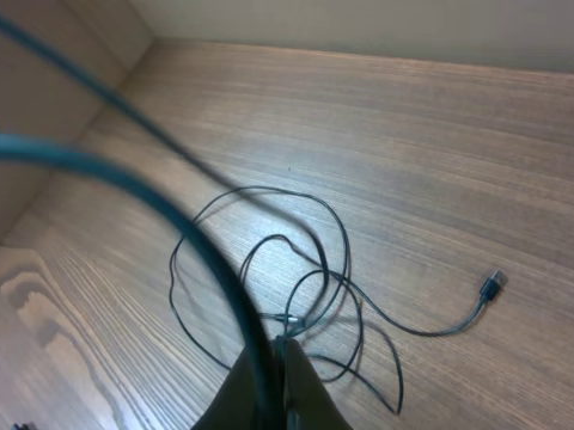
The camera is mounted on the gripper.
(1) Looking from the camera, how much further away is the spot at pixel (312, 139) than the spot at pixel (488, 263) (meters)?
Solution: 0.173 m
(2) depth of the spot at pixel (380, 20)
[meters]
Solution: 0.555 m
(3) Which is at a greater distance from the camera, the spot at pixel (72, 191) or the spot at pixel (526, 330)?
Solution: the spot at pixel (72, 191)
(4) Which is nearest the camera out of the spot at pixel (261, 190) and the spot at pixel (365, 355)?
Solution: the spot at pixel (365, 355)
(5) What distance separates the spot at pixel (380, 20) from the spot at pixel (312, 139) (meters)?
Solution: 0.192 m
